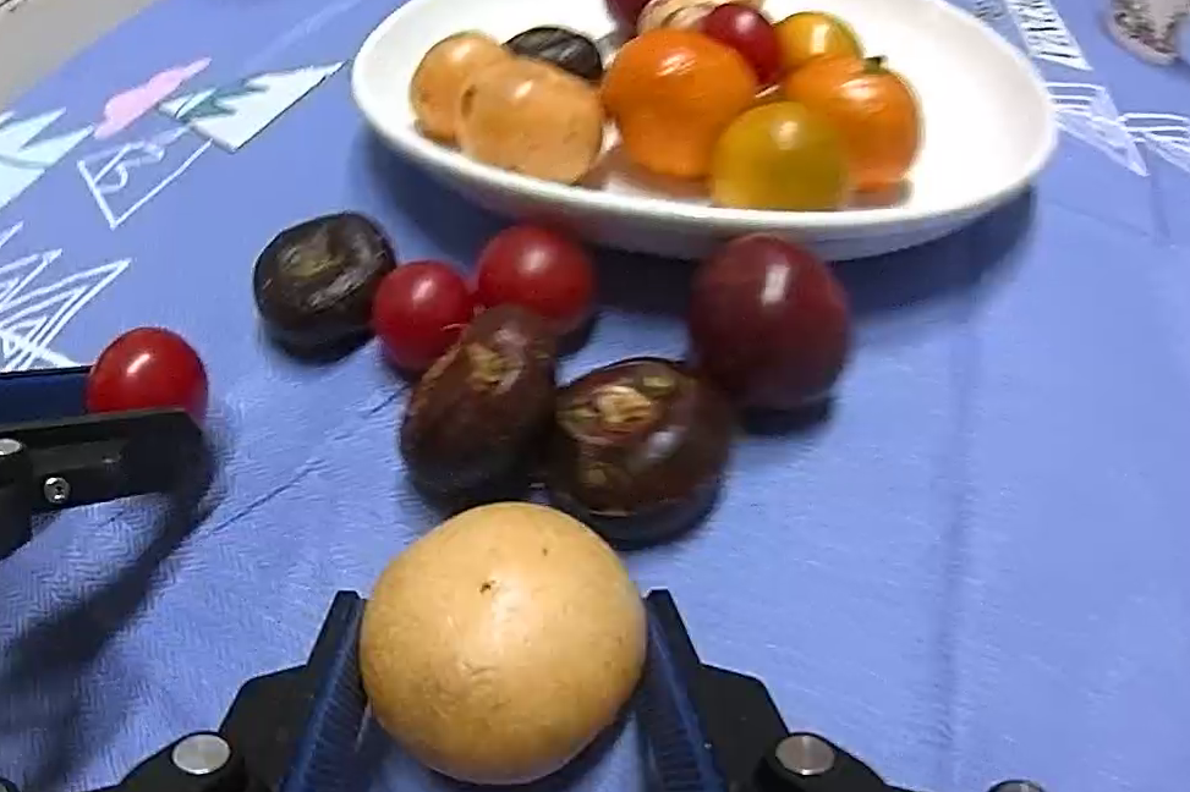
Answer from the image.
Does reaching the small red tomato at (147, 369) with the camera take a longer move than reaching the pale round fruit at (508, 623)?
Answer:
yes
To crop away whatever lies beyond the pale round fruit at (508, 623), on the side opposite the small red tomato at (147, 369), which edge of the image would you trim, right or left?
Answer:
right
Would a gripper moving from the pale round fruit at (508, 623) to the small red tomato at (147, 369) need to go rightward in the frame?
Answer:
no
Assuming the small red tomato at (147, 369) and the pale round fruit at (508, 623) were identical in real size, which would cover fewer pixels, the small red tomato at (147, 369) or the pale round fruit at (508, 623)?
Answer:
the small red tomato
